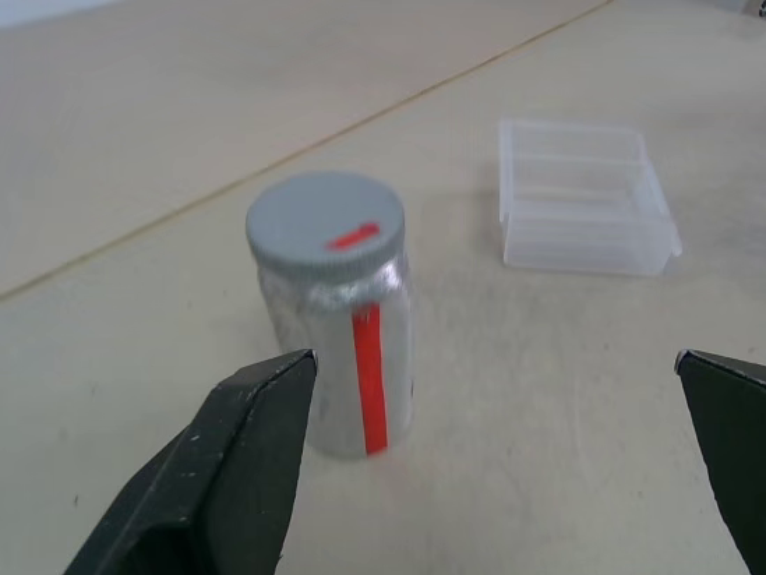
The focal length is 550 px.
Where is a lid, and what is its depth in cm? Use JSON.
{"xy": [321, 226], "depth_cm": 16.3}
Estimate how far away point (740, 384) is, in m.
0.084
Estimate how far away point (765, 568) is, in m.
0.076
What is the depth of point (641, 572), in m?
0.200
